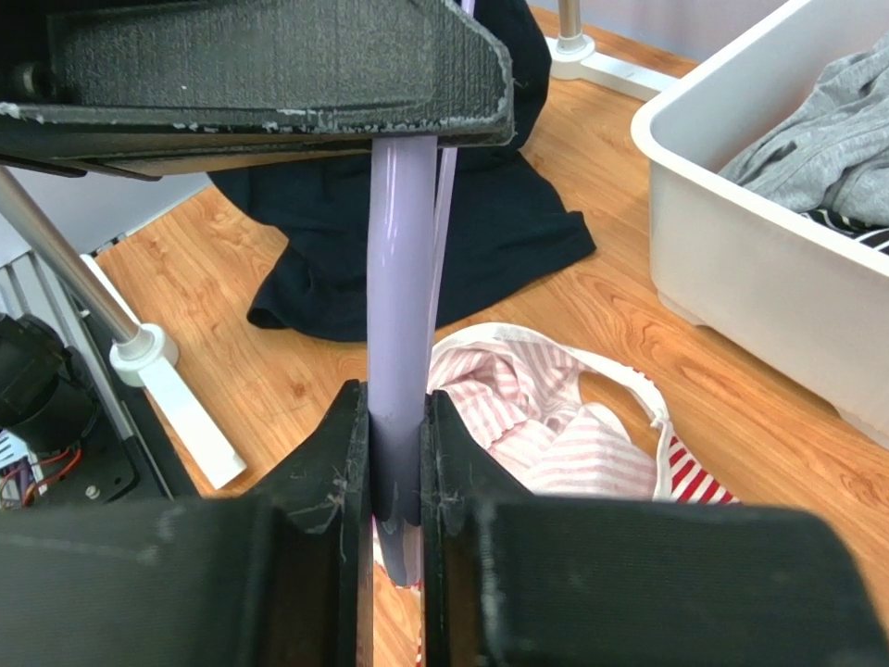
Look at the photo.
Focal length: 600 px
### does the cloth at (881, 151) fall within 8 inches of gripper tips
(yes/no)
No.

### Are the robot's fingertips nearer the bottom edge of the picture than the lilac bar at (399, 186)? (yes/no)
Yes.

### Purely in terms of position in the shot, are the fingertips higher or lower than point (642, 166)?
Lower.

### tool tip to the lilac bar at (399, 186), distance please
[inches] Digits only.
2.6

